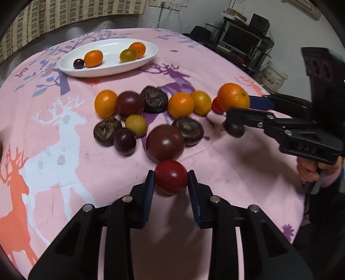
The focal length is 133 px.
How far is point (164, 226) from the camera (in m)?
0.107
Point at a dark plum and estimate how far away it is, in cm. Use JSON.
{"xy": [165, 143], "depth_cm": 12.2}
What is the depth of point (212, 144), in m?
0.176
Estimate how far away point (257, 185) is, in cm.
15.0
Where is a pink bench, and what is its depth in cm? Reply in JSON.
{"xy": [226, 172], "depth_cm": 15.4}
